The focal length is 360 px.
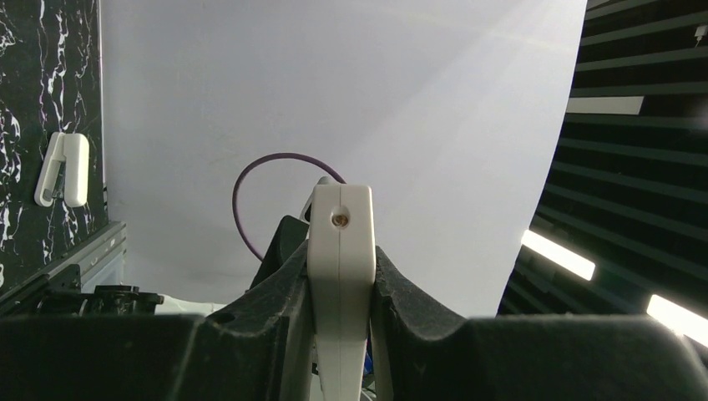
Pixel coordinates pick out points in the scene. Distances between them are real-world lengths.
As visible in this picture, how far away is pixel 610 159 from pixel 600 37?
74.0cm

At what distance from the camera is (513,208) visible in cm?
87.9

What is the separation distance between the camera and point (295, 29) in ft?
2.318

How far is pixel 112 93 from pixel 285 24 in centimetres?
35.8

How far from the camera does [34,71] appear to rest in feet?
1.472

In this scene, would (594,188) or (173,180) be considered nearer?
(173,180)

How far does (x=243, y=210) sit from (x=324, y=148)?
22.1 cm

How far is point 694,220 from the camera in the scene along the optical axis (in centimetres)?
165.4

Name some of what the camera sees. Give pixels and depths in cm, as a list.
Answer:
- remote (340, 251): 10.6 cm

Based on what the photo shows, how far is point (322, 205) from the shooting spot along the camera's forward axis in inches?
4.42

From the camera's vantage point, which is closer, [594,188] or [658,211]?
[658,211]

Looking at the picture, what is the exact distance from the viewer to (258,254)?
2.669ft

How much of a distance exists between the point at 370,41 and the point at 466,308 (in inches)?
27.63

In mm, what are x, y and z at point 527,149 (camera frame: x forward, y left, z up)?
(837, -419, 126)

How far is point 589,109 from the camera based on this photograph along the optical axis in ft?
7.160

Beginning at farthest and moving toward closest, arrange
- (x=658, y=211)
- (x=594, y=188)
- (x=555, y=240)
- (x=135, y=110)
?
(x=555, y=240)
(x=594, y=188)
(x=658, y=211)
(x=135, y=110)

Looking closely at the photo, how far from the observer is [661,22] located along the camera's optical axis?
5.848 feet

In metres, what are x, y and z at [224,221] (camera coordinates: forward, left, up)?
(0.786, 0.269, -0.039)
